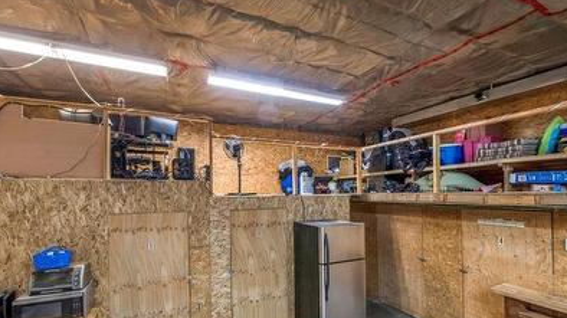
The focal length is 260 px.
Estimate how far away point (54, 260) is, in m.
2.401
